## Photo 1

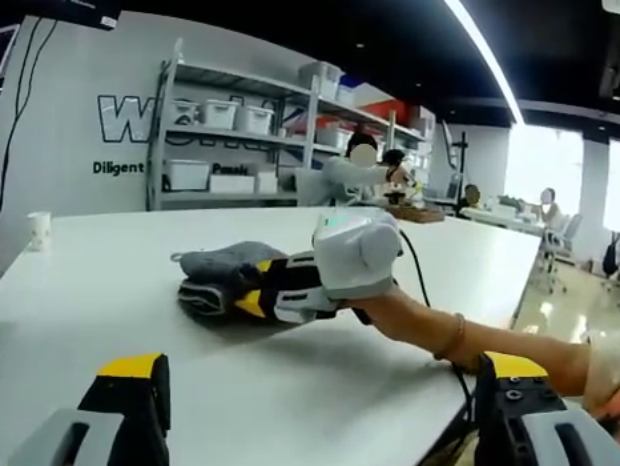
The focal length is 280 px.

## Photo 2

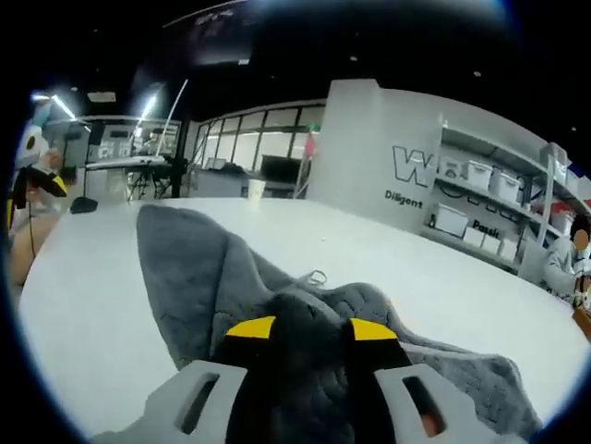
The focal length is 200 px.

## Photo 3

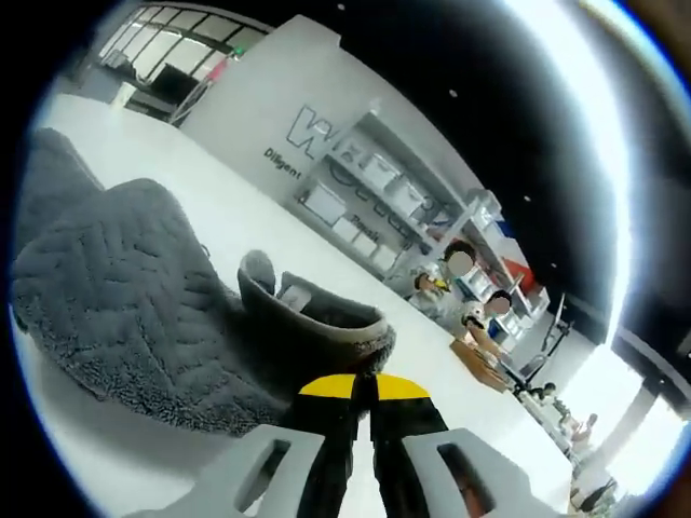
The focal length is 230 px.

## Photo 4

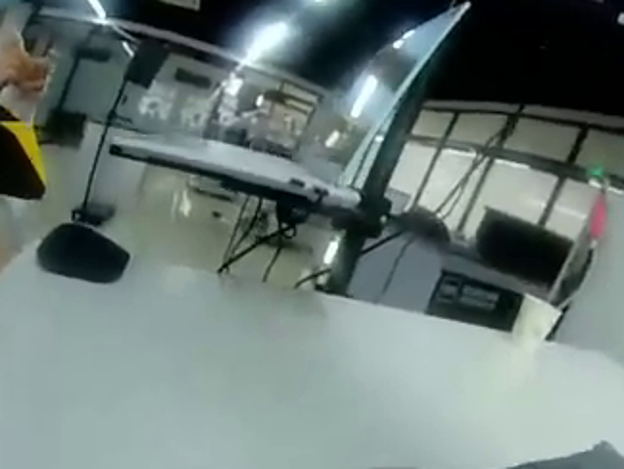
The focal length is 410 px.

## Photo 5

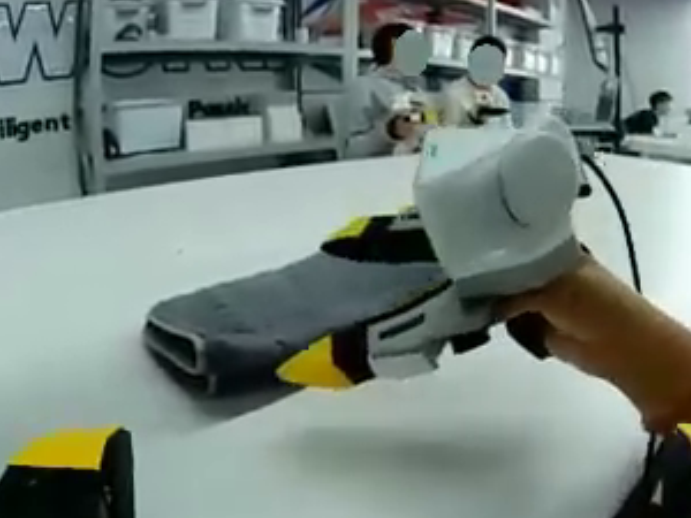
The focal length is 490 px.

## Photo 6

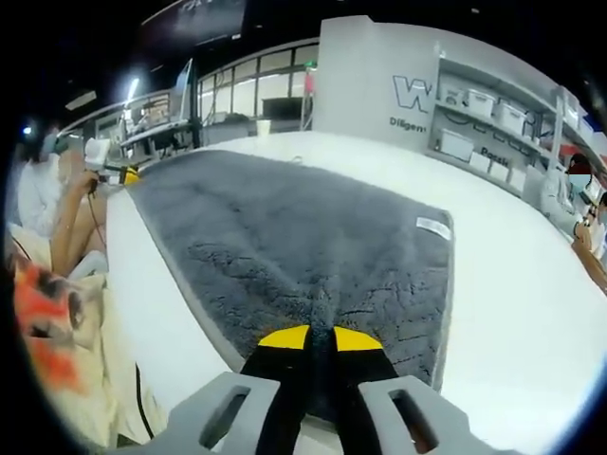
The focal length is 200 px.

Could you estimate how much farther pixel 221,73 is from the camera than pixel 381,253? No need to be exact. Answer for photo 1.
1.9 m
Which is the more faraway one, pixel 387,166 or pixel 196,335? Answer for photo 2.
Pixel 387,166
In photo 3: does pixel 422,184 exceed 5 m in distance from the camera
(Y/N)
N
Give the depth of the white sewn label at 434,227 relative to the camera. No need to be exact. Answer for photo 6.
0.2 m
